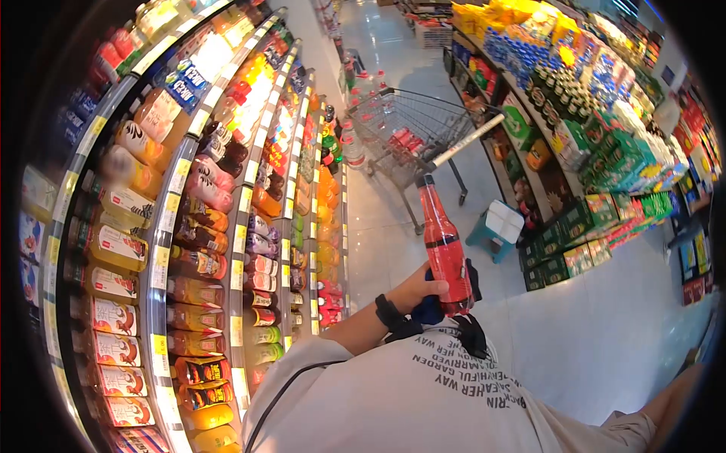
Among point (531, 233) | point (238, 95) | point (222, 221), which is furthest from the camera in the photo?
point (531, 233)

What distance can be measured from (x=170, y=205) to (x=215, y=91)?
372 millimetres

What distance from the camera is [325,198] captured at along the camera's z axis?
1.454 m

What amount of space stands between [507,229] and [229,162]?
142.3 cm

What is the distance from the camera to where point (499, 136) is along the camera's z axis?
5.151ft

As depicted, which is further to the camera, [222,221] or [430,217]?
[222,221]

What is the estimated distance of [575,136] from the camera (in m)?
0.641

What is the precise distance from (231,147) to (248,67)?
381 mm

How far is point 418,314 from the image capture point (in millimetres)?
389

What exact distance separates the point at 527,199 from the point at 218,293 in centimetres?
168.6

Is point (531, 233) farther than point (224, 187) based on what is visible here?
Yes

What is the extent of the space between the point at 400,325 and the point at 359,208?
1.481 metres

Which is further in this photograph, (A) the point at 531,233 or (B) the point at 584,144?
(A) the point at 531,233

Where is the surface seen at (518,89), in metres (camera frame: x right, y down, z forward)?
(0.836, -0.825, 0.963)

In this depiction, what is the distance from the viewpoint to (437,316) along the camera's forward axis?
0.354 metres

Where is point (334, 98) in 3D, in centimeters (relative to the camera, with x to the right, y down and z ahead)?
(-31.3, -105.1, 159.5)

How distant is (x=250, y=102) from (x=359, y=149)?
1.107 m

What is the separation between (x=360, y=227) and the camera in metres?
1.832

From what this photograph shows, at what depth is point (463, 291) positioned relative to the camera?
0.336 metres

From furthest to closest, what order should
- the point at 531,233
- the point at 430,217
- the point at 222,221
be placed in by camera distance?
the point at 531,233 > the point at 222,221 > the point at 430,217

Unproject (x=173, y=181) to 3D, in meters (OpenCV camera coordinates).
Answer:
(-0.438, -0.111, 0.355)

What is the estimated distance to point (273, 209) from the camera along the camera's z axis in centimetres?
86.6

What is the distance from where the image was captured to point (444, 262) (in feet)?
1.105
